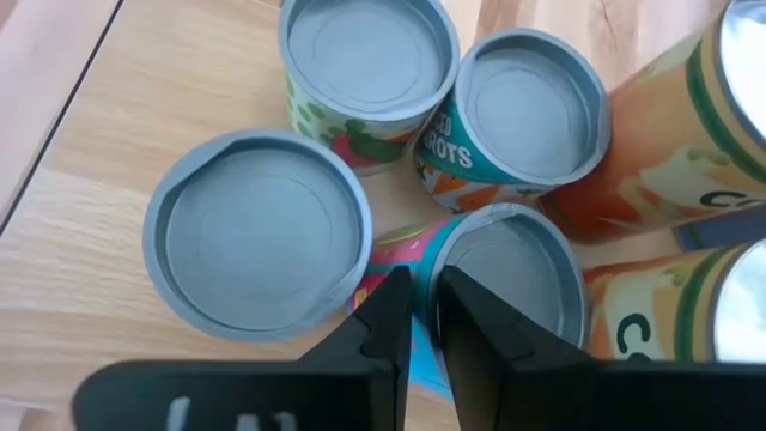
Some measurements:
- in-plane offset from the gripper axis to the green-labelled can at column 365, row 58: 21 mm left, 60 mm up
- fingertip-to-pink-sided tin at column 509, row 281 lateral offset: 26 mm right
- gripper translation to the larger grey-topped can at column 256, row 243: 52 mm left, 7 mm up, 10 mm forward
- the teal carrot can at column 529, row 110 lateral side relative to the gripper: right
- the pink-sided tin at column 509, row 281 range from camera: 123 mm
